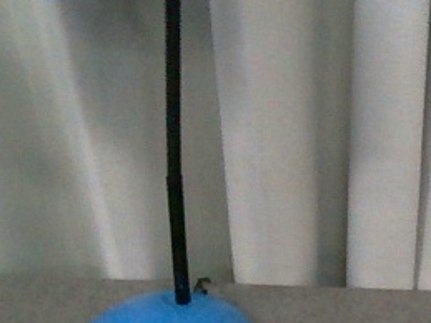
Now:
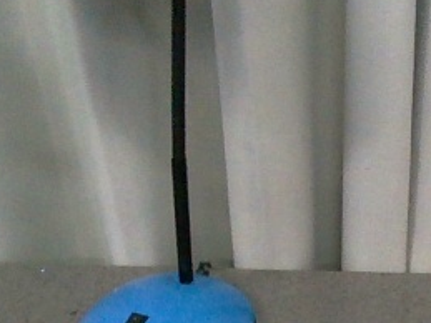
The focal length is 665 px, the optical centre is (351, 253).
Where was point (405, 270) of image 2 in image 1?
[413, 287]
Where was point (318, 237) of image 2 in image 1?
[322, 250]
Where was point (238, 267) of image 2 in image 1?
[239, 282]
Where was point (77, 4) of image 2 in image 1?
[65, 8]
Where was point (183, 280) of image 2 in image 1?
[180, 301]
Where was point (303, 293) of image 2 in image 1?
[306, 312]
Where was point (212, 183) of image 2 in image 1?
[210, 194]
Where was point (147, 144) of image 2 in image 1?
[142, 153]
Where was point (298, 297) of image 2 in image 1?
[301, 316]
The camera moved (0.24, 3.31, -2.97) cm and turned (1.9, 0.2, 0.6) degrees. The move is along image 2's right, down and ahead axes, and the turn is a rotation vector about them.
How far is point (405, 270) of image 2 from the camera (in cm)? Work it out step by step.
Match in image 1: (413, 287)
Lens distortion: small
Corrected for the turn = (413, 287) rotated by (-1.9, -0.2, -0.6) degrees = (411, 308)
Parallax in y = 308 − 270 = 38 px
Pixels from centre = 308 − 253 = 55 px
Depth = (focal length × move down − pixels from centre × move ahead) / parallax = (665 × 3.31 − 55 × (-2.97)) / 38 = (2201.15 − (-163.35)) / 38 = 2364.5 / 38 = 62.2 cm
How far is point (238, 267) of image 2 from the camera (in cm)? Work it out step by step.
Match in image 1: (239, 282)
Lens distortion: small
Corrected for the turn = (239, 282) rotated by (-1.9, -0.2, -0.6) degrees = (237, 305)
Parallax in y = 305 − 267 = 38 px
Pixels from centre = 305 − 253 = 52 px
Depth = (focal length × move down − pixels from centre × move ahead) / parallax = (665 × 3.31 − 52 × (-2.97)) / 38 = (2201.15 − (-154.44)) / 38 = 2355.59 / 38 = 62.0 cm
